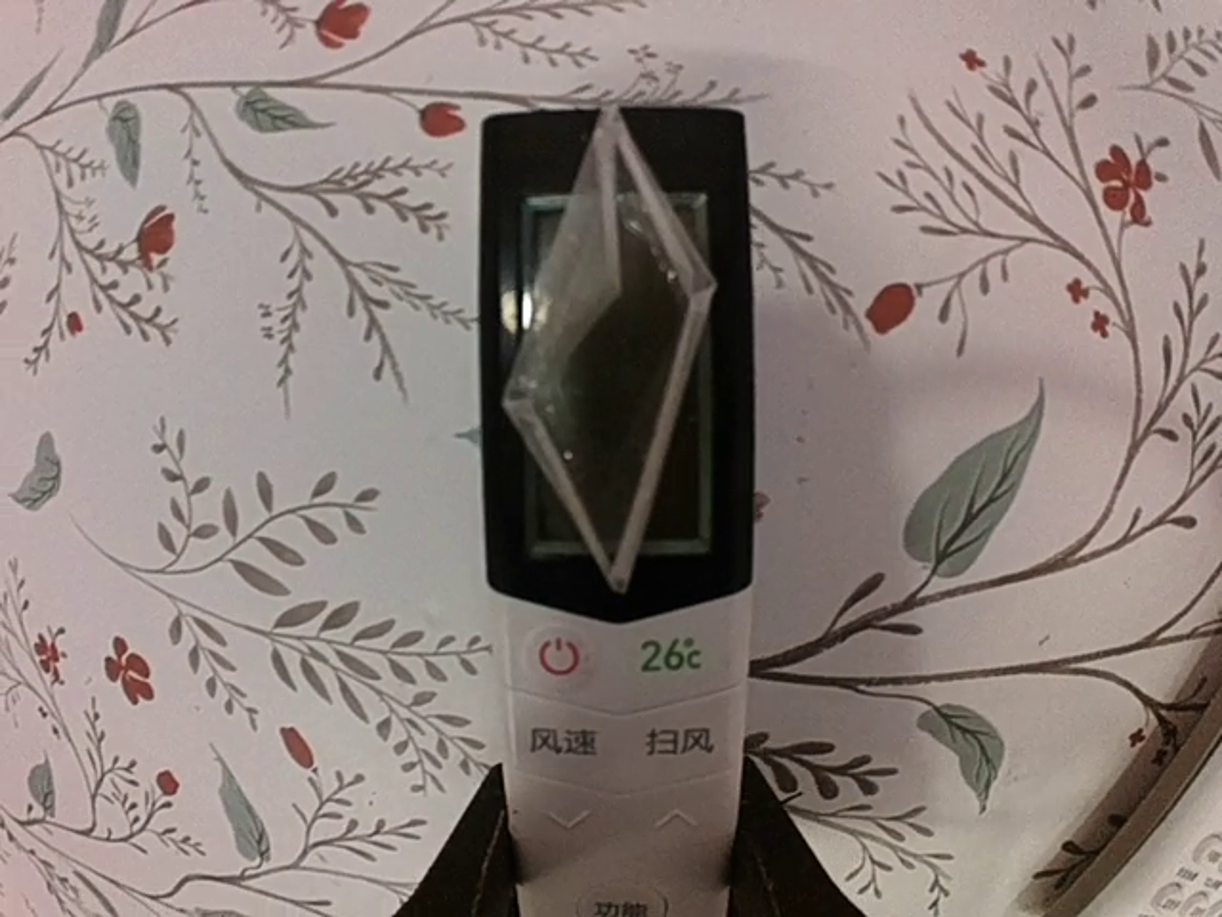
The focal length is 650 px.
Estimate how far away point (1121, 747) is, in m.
0.089
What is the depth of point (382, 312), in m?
0.095
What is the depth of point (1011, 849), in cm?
9.4
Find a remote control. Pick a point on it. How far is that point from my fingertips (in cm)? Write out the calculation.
Where the fingertips would meet: at (622, 787), depth ≈ 9.3 cm
Remote control: at (621, 467), depth ≈ 6.2 cm
Ahead = object depth - fingertip depth = 6.2 - 9.3 = -3.1 cm
Right of the fingertips ≈ -0.1 cm
Down from the fingertips ≈ -5.1 cm
Straight-line distance = sqrt(ahead^2 + right^2 + down^2) = sqrt((-3.1)^2 + (-0.1)^2 + (-5.1)^2) = 6.0 cm
